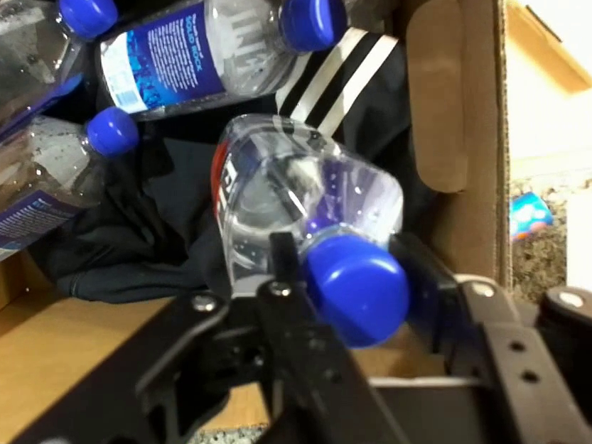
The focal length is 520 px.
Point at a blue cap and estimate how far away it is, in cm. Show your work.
Pixel: (356, 274)
Endpoints: (315, 245), (397, 328)
Size in the image = sqrt((397 - 315)**2 + (328 - 245)**2) = 117 px
Actual size ~ 3.3 cm
Depth = focal length * actual size / size in the image = 520 * 3.3 / 117 = 14.7 cm
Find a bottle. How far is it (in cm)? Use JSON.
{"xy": [9, 68], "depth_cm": 33.0}
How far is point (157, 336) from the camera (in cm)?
10.8
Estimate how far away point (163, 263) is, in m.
0.459
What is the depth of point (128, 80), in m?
0.342
